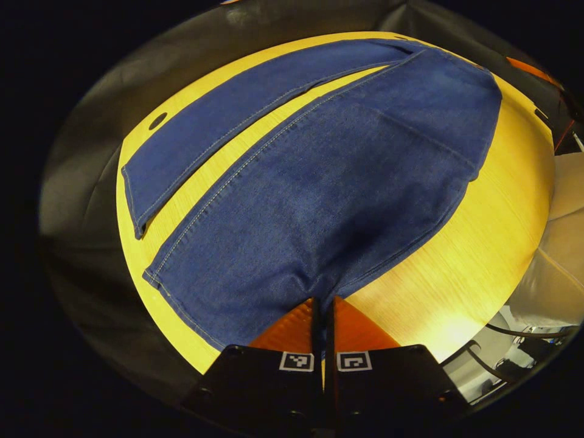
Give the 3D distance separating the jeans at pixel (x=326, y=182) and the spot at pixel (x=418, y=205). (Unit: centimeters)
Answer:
Looks like 7.6 cm.
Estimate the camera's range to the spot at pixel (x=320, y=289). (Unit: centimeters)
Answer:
About 12.8 cm from the camera.
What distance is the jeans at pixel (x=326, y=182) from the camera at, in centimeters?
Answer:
About 14.9 cm from the camera.
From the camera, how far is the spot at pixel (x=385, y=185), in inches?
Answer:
It's roughly 5.4 in from the lens.
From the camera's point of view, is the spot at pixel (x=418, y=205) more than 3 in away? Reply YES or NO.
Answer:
YES
